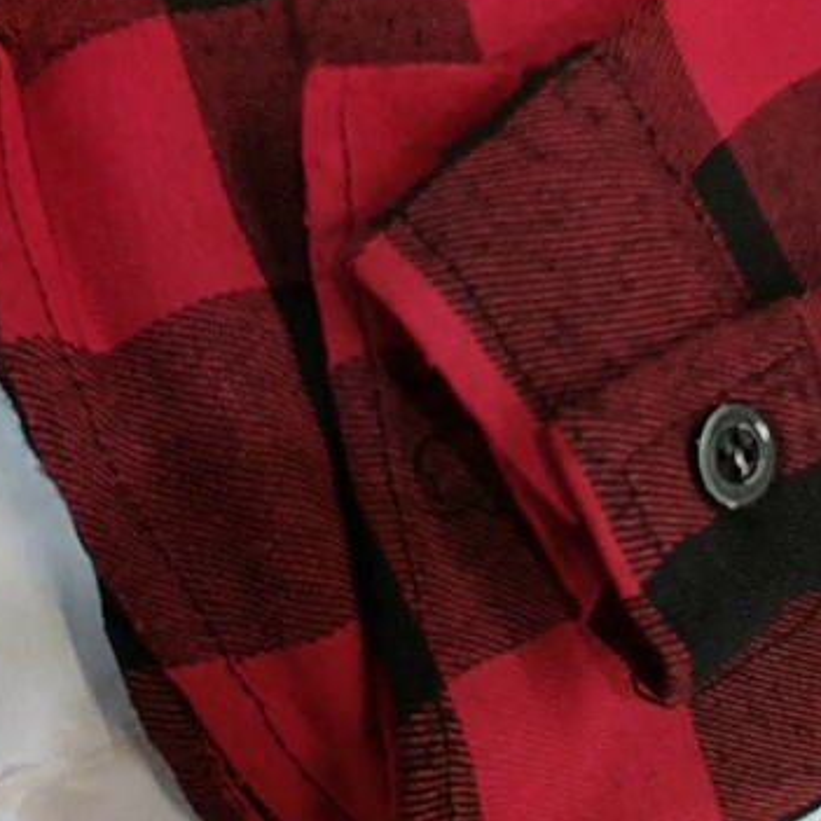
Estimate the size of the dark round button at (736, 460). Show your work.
Actual size ~ 1.2 cm
Endpoints: (736, 405), (736, 508)
Apparent size = 508 - 405 = 103 px
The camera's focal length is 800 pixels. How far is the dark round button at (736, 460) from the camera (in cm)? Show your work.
Distance = focal length * actual size / apparent size = 800 * 1.2 / 103 = 9.3 cm
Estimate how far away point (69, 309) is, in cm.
8.3
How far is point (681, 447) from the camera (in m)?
0.08
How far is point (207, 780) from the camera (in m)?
0.09
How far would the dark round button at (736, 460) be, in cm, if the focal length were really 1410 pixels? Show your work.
Distance = focal length * actual size / apparent size = 1410 * 1.2 / 103 = 16.4 cm
